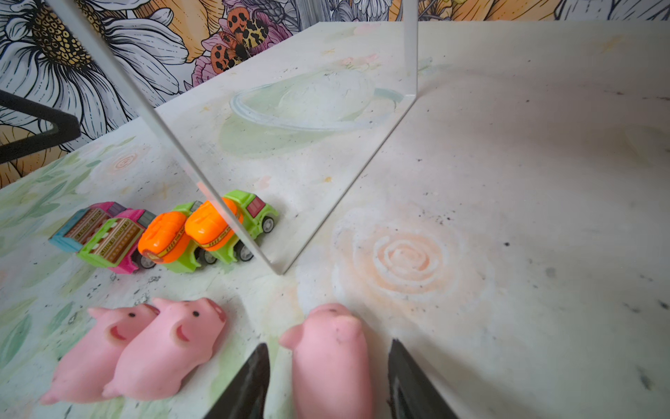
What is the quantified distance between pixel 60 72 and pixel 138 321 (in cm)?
53.8

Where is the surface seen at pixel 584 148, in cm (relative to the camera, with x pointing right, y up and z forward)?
(15.5, 4.1, 14.2)

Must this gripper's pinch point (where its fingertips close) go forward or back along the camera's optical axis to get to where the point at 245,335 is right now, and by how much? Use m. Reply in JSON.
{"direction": "forward", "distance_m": 0.030}

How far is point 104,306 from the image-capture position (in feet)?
0.538

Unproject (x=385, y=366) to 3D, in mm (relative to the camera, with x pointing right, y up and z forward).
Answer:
(24, -58, 100)

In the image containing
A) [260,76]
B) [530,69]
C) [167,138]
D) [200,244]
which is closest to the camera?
[167,138]

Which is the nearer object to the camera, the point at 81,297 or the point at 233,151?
the point at 81,297

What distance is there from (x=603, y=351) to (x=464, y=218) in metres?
0.070

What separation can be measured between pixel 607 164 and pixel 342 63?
309 millimetres

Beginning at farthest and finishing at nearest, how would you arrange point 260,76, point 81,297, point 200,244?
1. point 260,76
2. point 81,297
3. point 200,244

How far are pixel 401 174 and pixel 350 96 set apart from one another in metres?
0.143

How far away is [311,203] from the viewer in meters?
0.174

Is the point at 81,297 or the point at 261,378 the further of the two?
the point at 81,297

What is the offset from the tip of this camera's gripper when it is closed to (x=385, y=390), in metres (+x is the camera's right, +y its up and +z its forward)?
(0.024, -0.014, 0.001)

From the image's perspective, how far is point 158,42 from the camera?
0.453m

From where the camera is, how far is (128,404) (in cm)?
11.8

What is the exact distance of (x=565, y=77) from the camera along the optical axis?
0.190m

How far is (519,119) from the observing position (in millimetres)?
173

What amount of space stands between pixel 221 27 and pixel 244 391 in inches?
25.11

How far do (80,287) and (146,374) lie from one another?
0.140 metres

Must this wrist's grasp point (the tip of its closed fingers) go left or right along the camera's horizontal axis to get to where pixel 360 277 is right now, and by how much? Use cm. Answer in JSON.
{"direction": "right", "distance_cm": 1.9}

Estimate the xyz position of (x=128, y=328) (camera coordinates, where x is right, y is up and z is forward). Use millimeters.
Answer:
(-102, -51, 119)

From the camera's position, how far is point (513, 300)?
10.3 centimetres

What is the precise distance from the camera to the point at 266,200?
0.189 m

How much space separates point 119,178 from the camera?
0.955ft

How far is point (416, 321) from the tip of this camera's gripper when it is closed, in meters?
0.044

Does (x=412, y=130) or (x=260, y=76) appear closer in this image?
(x=412, y=130)
